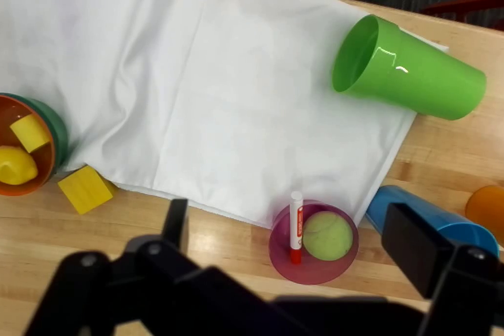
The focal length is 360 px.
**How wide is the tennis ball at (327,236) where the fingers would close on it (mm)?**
Width-wise, the tennis ball at (327,236) comes in at 63mm.

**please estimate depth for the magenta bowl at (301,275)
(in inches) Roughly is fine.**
The depth of the magenta bowl at (301,275) is 20in.

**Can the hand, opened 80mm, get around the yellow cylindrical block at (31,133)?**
yes

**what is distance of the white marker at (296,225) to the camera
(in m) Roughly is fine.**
In this image, the depth of the white marker at (296,225) is roughly 0.47m.

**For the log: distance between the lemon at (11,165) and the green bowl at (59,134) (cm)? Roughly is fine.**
distance from the lemon at (11,165) to the green bowl at (59,134) is roughly 7cm

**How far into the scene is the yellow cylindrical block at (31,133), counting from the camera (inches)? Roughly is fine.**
The distance between the lens and the yellow cylindrical block at (31,133) is 16in.

